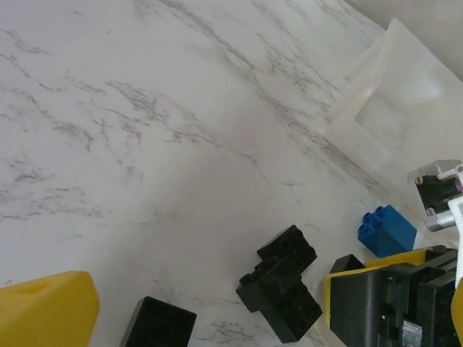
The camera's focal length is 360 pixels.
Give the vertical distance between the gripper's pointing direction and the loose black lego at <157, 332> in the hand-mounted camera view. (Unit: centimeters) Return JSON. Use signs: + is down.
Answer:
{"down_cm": 9.2}
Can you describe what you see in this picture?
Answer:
Black toy bricks and a blue one sit on a white marble-patterned surface near a whitish plastic container, with yellow and black gripper parts along the edges.
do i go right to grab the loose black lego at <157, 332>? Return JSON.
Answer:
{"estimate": false}
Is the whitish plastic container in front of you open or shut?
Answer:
Open
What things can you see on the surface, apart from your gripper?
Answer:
Black toy bricks, a blue toy brick, a whitish plastic container
